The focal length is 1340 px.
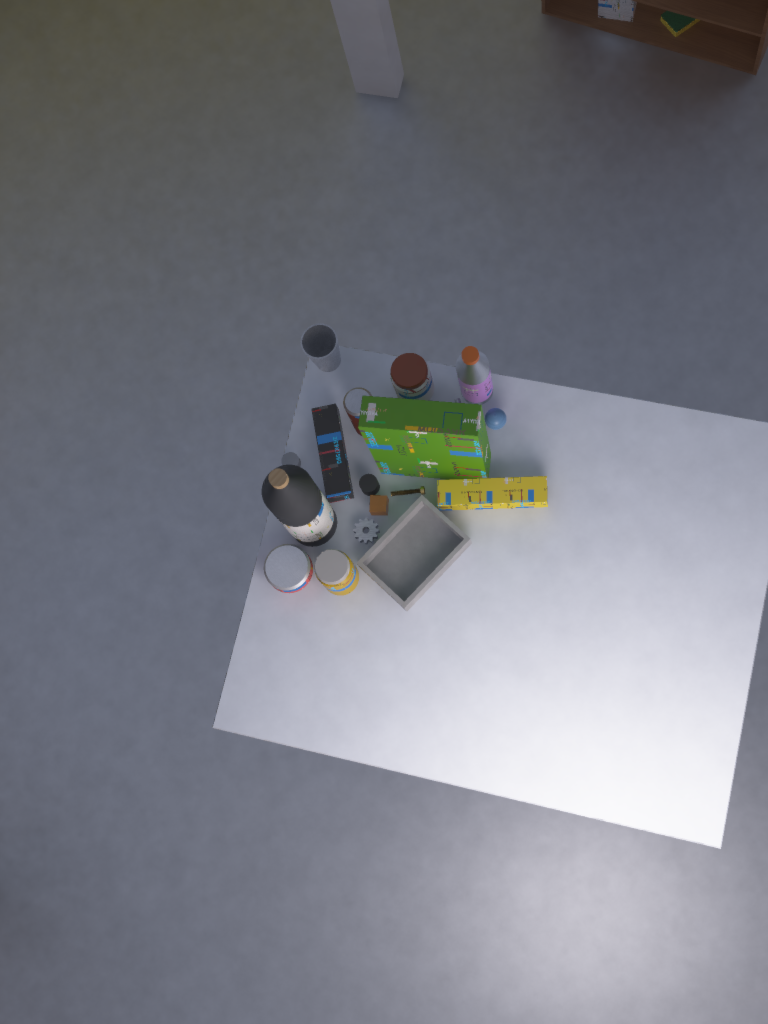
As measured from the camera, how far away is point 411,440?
7.224ft

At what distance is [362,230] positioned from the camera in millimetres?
3586

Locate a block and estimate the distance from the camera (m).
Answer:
[379, 505], 2.390 m

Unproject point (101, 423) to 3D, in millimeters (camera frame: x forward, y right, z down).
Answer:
(3550, -749, -235)

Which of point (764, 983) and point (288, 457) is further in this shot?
point (764, 983)

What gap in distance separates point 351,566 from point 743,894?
4.560 ft

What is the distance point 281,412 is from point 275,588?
116.9 cm

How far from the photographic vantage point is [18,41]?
387.7cm

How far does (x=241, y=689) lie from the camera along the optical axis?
7.785 feet

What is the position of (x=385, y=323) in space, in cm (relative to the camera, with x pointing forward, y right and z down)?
(351.2, 0.4, -49.5)

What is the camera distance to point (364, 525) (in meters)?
2.401

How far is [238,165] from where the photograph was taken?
12.084 feet

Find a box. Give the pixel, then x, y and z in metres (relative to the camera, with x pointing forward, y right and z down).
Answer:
(492, 493), at (2.361, 0.191, -0.033)

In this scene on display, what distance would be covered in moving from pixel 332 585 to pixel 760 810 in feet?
4.477

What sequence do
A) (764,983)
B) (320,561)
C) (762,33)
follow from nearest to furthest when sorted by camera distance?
(320,561) < (764,983) < (762,33)

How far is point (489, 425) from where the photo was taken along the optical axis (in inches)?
94.54

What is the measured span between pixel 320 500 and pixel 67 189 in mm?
1887

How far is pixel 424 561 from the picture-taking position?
238.2cm

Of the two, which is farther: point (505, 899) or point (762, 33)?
point (762, 33)
